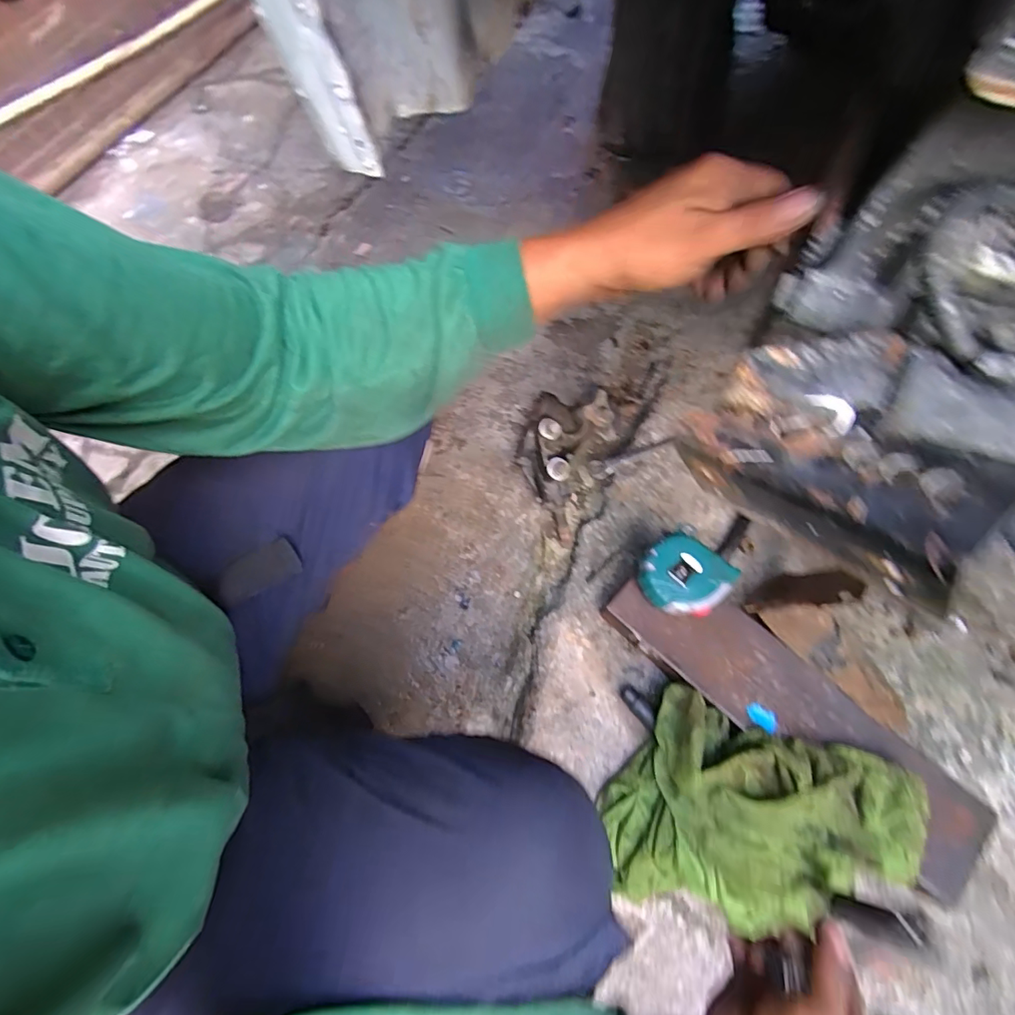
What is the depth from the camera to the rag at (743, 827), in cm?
50.4
